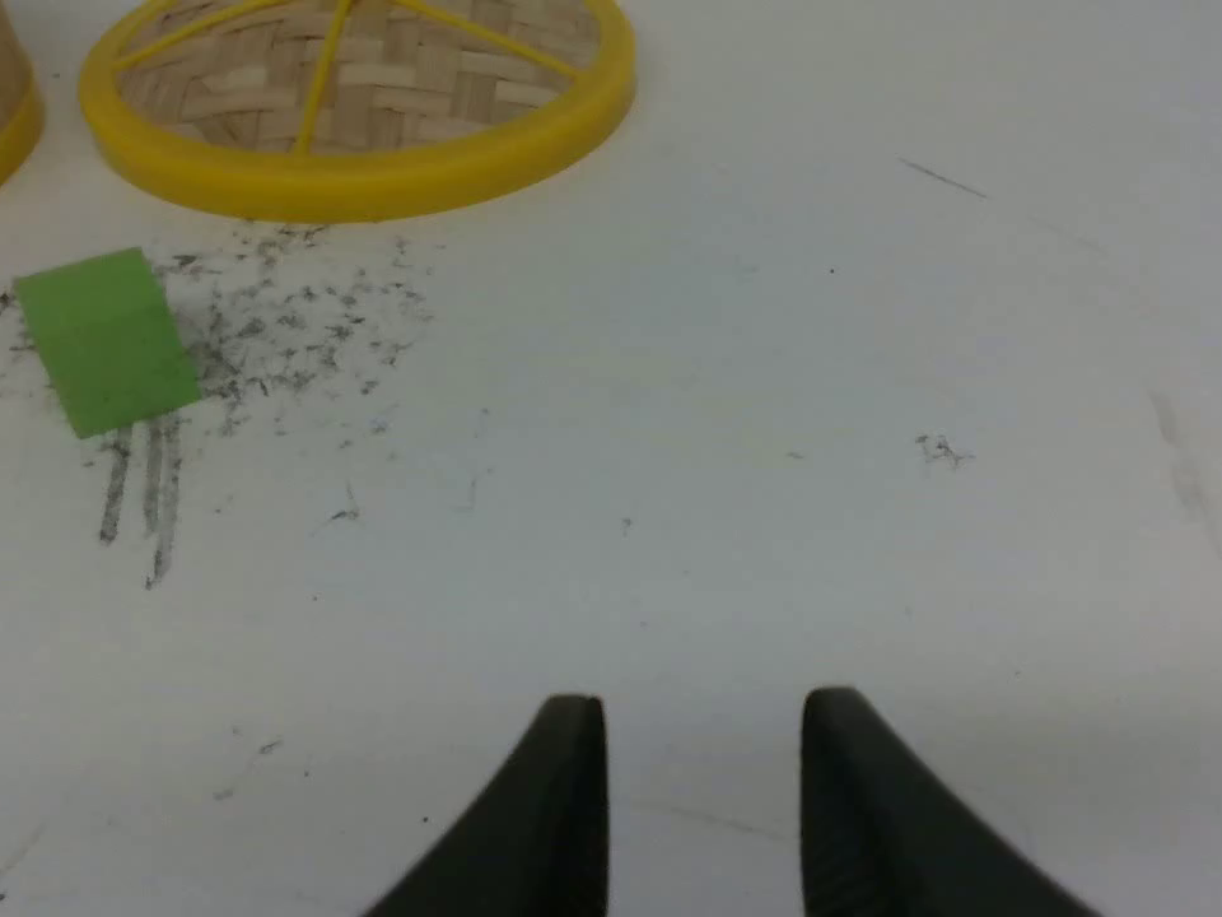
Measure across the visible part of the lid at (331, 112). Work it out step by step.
Actual size ≈ 20.4 cm
Edges: (83, 112), (626, 112)
Size in the image = 626 − 83 = 543 px
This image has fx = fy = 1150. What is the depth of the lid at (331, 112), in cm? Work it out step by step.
Depth = focal length × actual size ÷ size in the image = 1150 × 20.4 ÷ 543 = 43.2 cm
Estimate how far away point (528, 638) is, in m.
0.271
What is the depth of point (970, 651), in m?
0.268
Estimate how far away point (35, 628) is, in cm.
27.5
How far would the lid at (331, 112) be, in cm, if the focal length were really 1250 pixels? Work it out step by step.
Depth = focal length × actual size ÷ size in the image = 1250 × 20.4 ÷ 543 = 47.0 cm
